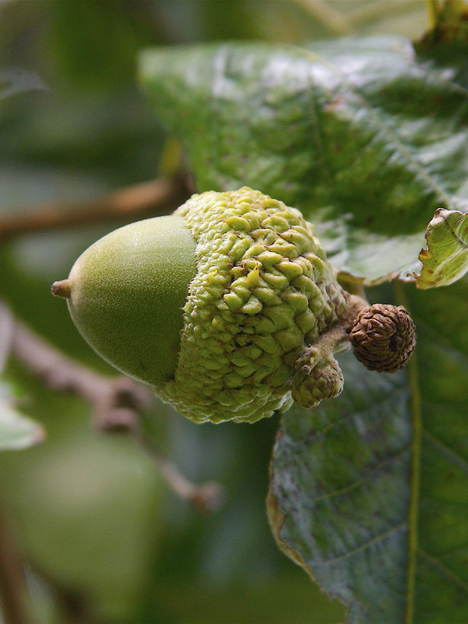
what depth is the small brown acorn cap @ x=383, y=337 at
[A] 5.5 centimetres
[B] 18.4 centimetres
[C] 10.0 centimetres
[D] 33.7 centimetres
[C]
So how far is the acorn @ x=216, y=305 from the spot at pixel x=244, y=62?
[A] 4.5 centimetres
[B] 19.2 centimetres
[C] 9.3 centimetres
[A]
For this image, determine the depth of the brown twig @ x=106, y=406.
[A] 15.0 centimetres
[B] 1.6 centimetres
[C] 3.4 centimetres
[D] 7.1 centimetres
[A]
